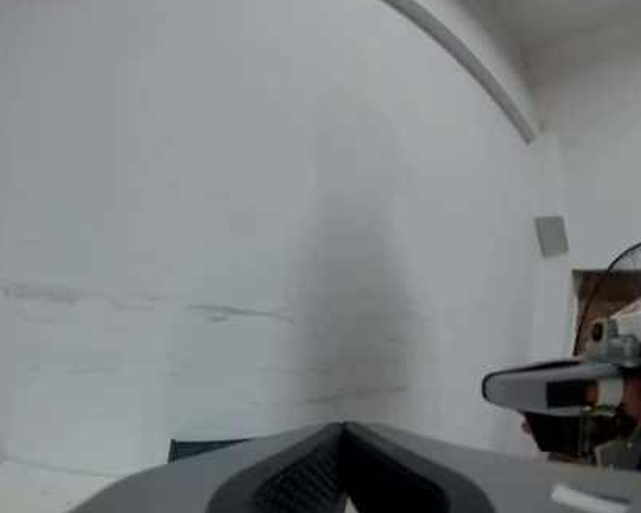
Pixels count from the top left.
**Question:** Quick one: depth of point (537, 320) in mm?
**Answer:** approximately 891 millimetres

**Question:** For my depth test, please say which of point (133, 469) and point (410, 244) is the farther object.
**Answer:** point (410, 244)

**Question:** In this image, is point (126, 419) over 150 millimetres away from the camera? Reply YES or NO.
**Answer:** YES

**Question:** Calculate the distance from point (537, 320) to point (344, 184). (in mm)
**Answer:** approximately 1201 millimetres

